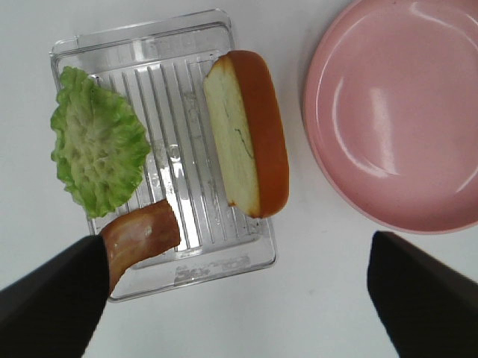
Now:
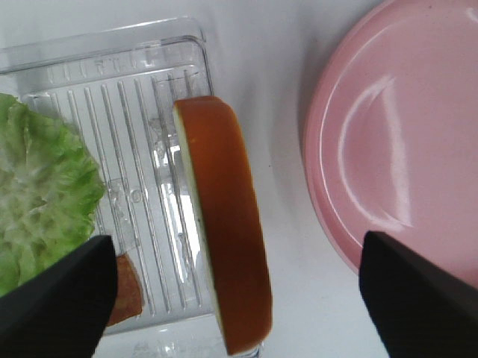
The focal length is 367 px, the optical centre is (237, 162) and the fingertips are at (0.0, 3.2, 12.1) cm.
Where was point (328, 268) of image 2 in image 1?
[328, 207]
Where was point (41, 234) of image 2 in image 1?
[105, 178]
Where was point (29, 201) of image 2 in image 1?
[96, 152]
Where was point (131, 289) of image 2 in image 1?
[172, 226]
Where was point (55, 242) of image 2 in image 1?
[115, 186]
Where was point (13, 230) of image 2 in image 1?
[89, 169]
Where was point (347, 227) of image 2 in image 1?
[342, 171]
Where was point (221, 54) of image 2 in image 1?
[239, 43]
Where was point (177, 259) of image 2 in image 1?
[207, 201]
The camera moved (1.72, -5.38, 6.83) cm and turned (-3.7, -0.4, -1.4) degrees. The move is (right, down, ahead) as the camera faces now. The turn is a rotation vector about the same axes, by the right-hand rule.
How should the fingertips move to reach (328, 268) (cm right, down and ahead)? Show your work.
Same point in image 1: (328, 207)
Lens distortion: small
Without the rotation = (328, 207) rotated by (3.7, 0.4, 1.4) degrees = (329, 185)
Shift in y = 185 - 268 = -83 px
Pixels from centre = 185 - 162 = 23 px
Depth = (focal length · move down - pixels from centre · move ahead) / shift = (367 · (-5.38) - 23 · 6.83) / (-83) = (-1974.46 - 157.09) / (-83) = -2131.55 / (-83) = 25.7 cm
Right of the camera = (x - centre x) · depth / focal length = (328 - 237) · 25.7 / 367 = 6.4 cm
Down from the camera = (y - centre y) · depth / focal length = (268 - 162) · 25.7 / 367 = 7.4 cm
From the fingertips = (right, down, depth) - fingertips = (6.4, 7.4, 25.7) - (0.0, 3.2, 12.1) = (6.4, 4.2, 13.6) cm
Is that point where the fingertips would close? no
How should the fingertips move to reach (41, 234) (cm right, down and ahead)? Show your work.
Same point in image 1: (105, 178)
Lens distortion: small
Without the rotation = (105, 178) rotated by (3.7, 0.4, 1.4) degrees = (108, 151)
Shift in y = 151 - 234 = -83 px
Pixels from centre = 151 - 162 = -11 px
Depth = (focal length · move down - pixels from centre · move ahead) / shift = (367 · (-5.38) - (-11) · 6.83) / (-83) = (-1974.46 - (-75.13)) / (-83) = -1899.33 / (-83) = 22.9 cm
Right of the camera ≈ -12.1 cm
Down from the camera ≈ 4.4 cm
From the fingertips = (right, down, depth) - fingertips = (-12.1, 4.4, 22.9) - (0.0, 3.2, 12.1) = (-12.1, 1.2, 10.8) cm
Is that point where the fingertips would close? no
